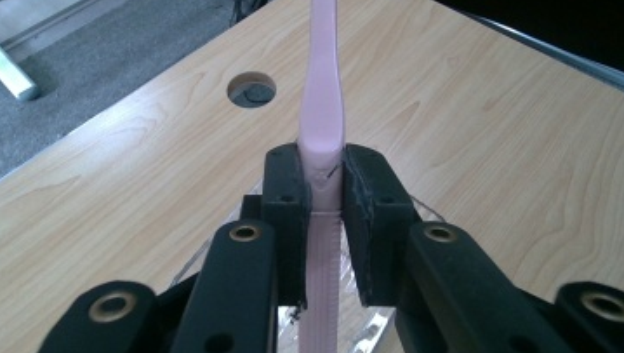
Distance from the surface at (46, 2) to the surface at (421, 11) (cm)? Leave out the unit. 151.1
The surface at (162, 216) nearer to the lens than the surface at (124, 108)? yes
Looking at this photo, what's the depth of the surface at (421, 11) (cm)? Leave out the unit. 44.7
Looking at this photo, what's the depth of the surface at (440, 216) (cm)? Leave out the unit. 30.9
